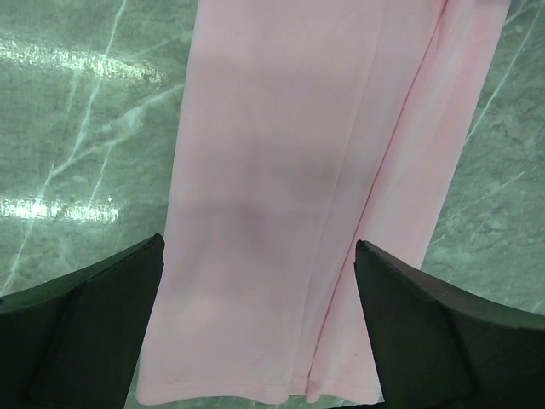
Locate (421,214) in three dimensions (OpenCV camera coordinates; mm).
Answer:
(142, 7, 312)

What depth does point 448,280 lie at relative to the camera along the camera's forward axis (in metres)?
0.342

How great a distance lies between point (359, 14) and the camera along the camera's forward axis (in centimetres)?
25.1

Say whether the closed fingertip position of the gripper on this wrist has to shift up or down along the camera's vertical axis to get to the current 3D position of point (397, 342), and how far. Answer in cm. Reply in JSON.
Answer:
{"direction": "down", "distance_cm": 2.3}

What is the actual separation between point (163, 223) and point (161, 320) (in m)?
0.082

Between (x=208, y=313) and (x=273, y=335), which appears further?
(x=273, y=335)

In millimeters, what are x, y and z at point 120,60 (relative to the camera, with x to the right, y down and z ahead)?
(-99, -96, 217)

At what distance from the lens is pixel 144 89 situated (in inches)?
8.85

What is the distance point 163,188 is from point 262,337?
159 millimetres

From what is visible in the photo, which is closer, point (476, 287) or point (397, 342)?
point (397, 342)

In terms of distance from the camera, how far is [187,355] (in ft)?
0.928

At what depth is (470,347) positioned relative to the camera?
0.063 m

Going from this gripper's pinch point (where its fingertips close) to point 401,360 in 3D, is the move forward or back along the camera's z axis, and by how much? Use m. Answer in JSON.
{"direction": "back", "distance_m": 0.053}

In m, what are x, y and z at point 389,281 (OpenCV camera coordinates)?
(0.037, 0.024, 0.105)

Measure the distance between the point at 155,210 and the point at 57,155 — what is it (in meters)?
0.073

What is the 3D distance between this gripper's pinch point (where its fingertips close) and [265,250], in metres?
0.130

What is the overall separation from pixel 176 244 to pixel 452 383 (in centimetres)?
21.7

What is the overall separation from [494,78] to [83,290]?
0.355 meters

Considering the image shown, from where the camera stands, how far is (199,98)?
0.235 meters

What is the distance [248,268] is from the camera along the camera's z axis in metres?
0.278

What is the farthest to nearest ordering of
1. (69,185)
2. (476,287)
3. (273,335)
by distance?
(476,287), (273,335), (69,185)

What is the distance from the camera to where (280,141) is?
0.847 ft

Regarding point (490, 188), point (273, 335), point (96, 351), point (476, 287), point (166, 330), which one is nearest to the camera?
point (96, 351)

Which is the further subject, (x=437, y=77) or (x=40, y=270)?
(x=437, y=77)

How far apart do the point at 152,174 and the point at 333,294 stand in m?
0.189

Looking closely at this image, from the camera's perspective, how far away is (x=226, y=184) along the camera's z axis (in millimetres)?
255

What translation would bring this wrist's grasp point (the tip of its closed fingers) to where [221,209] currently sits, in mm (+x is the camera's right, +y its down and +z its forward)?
(-32, -16, 110)
